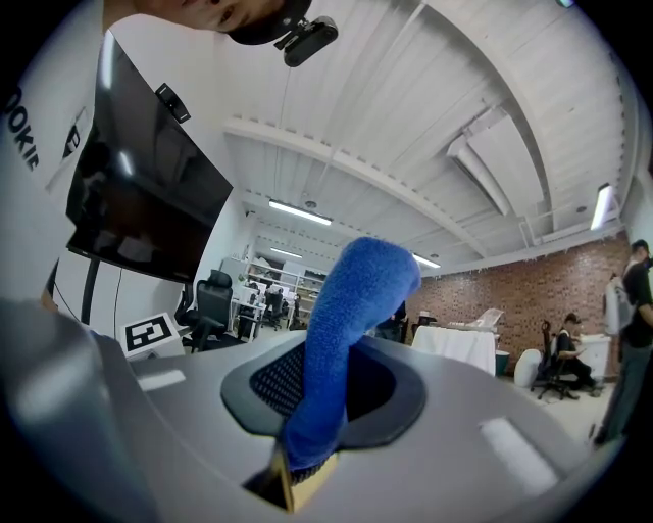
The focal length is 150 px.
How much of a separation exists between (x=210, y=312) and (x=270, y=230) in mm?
3245

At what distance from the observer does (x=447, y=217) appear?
2.227m

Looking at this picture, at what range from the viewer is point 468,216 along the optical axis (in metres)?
2.045

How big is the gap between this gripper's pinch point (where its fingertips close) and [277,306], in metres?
4.282

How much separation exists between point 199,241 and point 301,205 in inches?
101.23

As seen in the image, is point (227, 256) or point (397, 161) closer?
point (397, 161)

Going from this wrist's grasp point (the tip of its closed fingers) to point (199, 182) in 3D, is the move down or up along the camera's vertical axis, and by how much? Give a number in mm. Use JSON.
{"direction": "up", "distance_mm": 474}

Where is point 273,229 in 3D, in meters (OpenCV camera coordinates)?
(-1.545, -0.797, 4.230)

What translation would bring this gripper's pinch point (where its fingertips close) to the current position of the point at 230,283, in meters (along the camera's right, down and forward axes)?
(-1.125, 0.251, 1.487)

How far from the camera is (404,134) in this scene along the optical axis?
4.198 feet

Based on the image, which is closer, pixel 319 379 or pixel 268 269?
pixel 319 379

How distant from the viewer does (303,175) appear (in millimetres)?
2244

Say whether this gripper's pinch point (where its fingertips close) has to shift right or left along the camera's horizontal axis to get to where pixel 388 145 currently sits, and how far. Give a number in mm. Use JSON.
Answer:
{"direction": "right", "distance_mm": 696}

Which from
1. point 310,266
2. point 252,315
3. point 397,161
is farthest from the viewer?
point 310,266

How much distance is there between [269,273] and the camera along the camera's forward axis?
4.408m

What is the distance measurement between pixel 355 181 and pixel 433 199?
1.250 metres

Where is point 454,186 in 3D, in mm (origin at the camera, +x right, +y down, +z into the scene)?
(1739, -973, 1653)

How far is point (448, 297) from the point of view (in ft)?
11.120

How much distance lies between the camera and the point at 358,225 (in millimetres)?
3339

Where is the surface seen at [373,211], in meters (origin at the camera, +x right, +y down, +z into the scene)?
(0.855, -0.842, 2.739)

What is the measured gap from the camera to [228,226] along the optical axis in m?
2.747

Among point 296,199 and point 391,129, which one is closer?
point 391,129

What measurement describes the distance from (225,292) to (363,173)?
2194mm

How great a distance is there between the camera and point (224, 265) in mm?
2766

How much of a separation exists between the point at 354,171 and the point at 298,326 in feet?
8.966

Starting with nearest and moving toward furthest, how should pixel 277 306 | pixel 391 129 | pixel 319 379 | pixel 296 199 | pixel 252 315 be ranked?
1. pixel 319 379
2. pixel 391 129
3. pixel 252 315
4. pixel 296 199
5. pixel 277 306

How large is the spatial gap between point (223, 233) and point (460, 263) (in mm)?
5642
